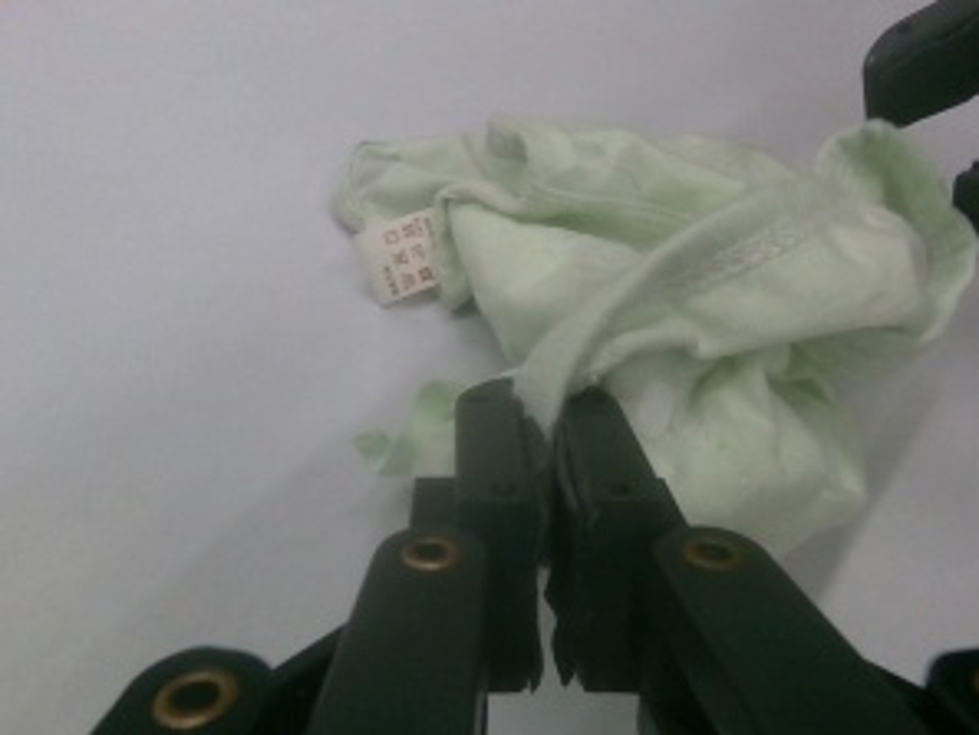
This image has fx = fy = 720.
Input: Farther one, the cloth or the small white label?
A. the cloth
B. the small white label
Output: B
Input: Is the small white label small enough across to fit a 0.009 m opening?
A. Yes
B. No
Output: B
